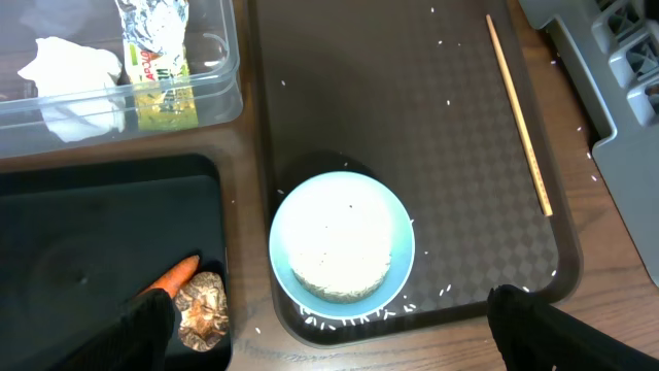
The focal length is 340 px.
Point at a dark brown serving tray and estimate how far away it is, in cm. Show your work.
Location: (383, 102)
Edges: (262, 175), (548, 148)
Span in pixels = √((548 − 262)² + (175 − 148)²) = 287 px
True span ≈ 30.6 cm
Depth = focal length × true span ÷ span in pixels = 340 × 30.6 ÷ 287 = 36.3 cm
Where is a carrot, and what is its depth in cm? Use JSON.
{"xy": [177, 276], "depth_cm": 28.2}
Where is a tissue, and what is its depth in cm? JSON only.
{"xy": [72, 68], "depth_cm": 31.5}
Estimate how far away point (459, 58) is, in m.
0.376
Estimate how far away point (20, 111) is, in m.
0.239
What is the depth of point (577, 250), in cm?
32.8
